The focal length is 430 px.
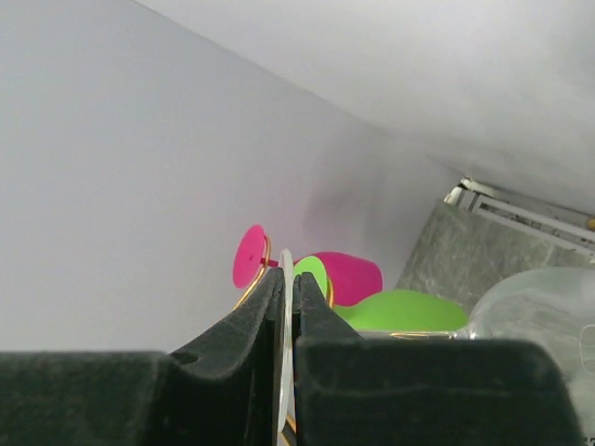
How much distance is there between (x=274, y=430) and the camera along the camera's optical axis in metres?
0.075

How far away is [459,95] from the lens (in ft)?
0.909

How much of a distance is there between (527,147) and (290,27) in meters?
0.201

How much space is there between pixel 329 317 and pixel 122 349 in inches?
21.97

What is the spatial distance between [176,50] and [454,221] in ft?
1.451

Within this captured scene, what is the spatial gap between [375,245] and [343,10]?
0.473m

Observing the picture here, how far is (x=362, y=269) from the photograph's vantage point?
523 millimetres

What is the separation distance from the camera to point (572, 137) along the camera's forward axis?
10.17 inches

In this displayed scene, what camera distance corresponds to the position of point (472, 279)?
568 mm

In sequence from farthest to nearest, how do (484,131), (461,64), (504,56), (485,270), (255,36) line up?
(485,270)
(255,36)
(484,131)
(461,64)
(504,56)

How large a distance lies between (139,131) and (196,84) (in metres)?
0.085

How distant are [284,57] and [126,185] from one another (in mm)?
246

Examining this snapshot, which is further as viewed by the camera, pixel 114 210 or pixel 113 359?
pixel 114 210

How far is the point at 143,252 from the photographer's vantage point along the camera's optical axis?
547 millimetres

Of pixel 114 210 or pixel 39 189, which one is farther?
pixel 114 210

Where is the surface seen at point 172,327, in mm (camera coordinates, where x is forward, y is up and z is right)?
(595, -146, -174)

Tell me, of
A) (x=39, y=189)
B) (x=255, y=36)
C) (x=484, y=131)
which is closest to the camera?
(x=484, y=131)

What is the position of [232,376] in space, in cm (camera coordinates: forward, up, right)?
(4.1, -1.5, -0.6)

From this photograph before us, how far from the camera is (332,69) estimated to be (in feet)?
1.204

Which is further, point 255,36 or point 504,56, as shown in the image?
point 255,36

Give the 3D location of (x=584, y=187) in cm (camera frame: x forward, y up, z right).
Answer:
(36.8, 3.1, 25.3)

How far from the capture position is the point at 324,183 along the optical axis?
0.600m

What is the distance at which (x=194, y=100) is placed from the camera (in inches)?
19.96
